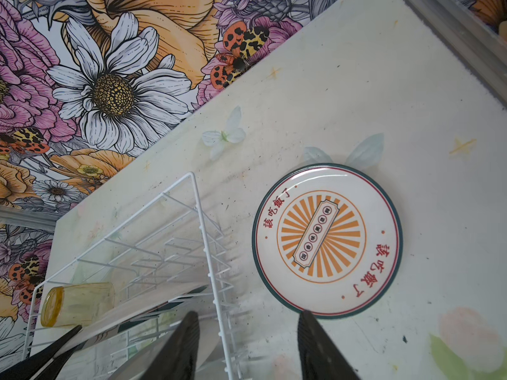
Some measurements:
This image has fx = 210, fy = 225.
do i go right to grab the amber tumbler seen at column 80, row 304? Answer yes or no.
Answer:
no
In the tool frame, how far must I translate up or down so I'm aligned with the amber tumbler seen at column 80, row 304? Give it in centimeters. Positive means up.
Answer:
-24.3
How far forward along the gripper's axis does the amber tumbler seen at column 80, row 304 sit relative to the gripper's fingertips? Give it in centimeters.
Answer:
20.8
